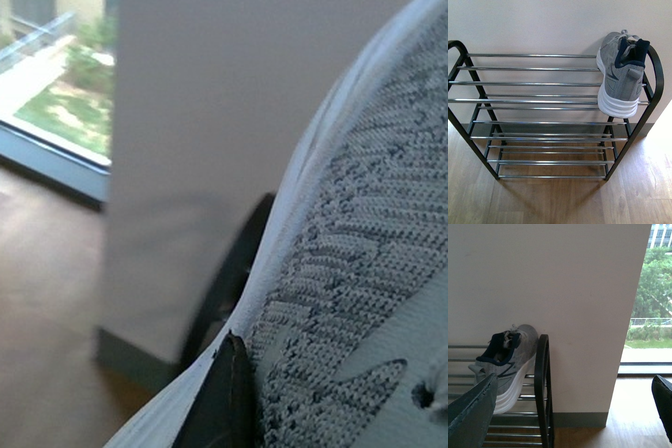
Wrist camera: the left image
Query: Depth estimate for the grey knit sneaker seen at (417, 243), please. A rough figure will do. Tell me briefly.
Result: Roughly 8cm.
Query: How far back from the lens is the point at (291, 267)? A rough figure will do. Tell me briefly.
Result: Depth: 10cm.
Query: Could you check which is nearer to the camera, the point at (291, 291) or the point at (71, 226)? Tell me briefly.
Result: The point at (291, 291), by the look of it.
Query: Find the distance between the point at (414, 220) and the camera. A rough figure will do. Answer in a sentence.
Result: It's roughly 8cm from the lens.
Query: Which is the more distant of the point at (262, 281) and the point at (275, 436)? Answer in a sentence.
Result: The point at (262, 281), it's more distant.
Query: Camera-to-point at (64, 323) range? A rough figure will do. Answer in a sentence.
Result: The point at (64, 323) sits about 102cm away.
